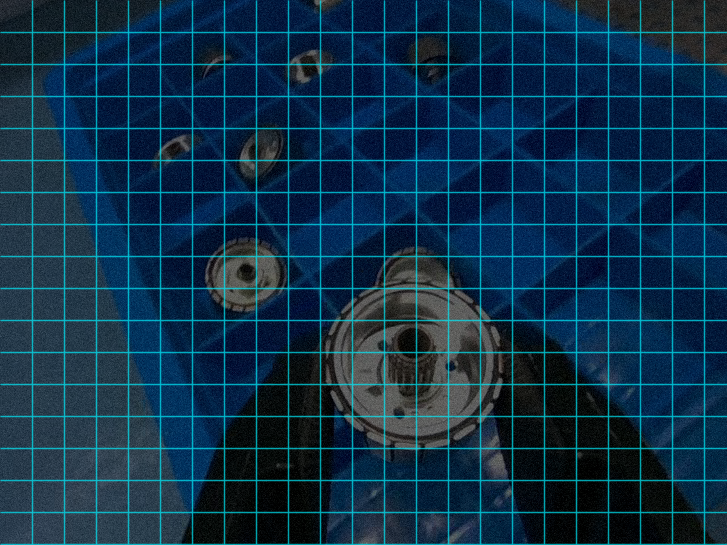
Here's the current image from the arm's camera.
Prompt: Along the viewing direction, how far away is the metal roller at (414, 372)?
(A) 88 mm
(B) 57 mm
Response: A

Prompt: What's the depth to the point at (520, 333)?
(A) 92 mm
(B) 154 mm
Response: A

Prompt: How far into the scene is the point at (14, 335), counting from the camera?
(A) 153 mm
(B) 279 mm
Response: B

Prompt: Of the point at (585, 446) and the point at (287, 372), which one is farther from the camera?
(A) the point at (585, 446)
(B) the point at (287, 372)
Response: B

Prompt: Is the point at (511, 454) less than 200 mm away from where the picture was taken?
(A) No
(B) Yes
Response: B

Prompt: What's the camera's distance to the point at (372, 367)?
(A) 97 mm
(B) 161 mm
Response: A

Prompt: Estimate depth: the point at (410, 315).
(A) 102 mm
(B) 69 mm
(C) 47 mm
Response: A

